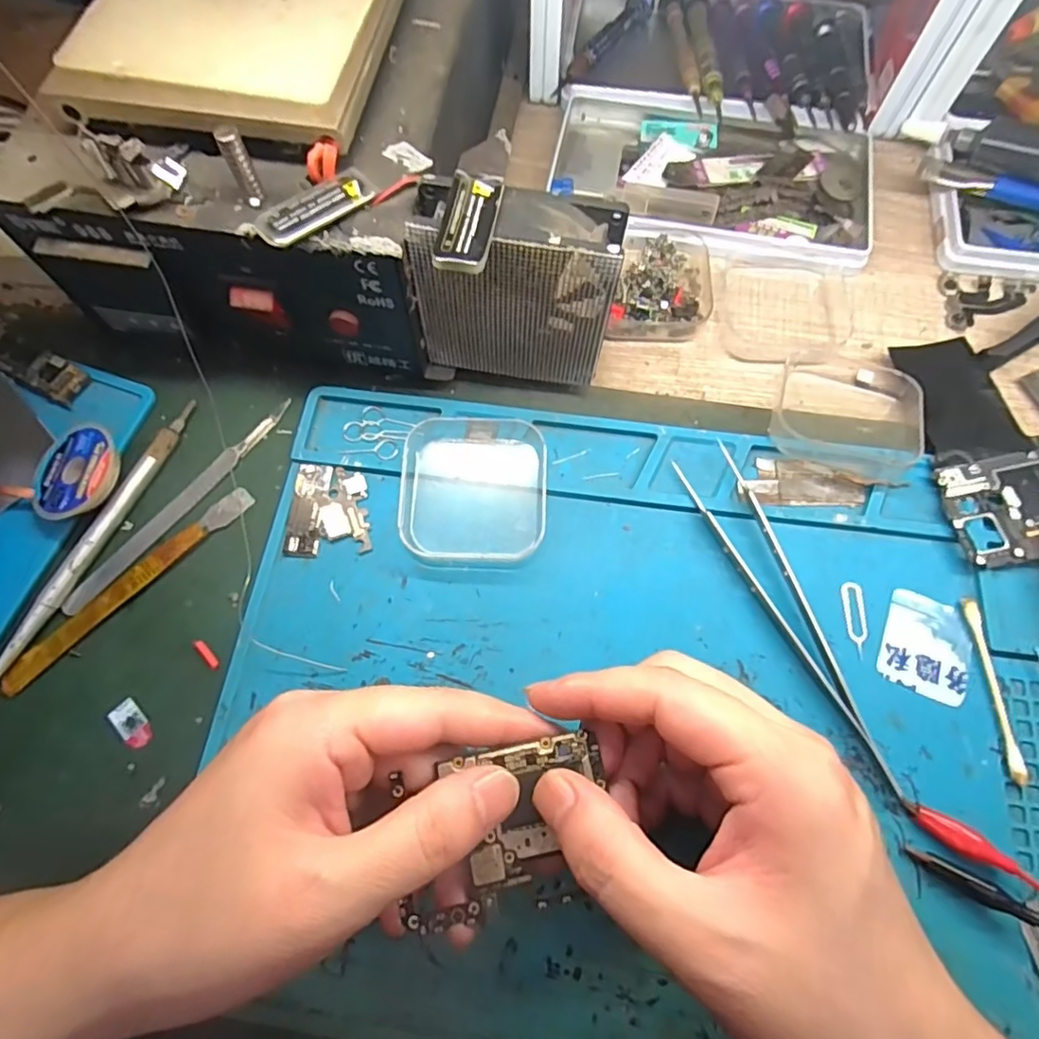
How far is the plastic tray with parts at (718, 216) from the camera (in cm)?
32.9
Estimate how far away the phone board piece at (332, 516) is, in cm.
26.3
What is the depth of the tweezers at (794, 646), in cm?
24.3
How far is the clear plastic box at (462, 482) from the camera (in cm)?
26.1
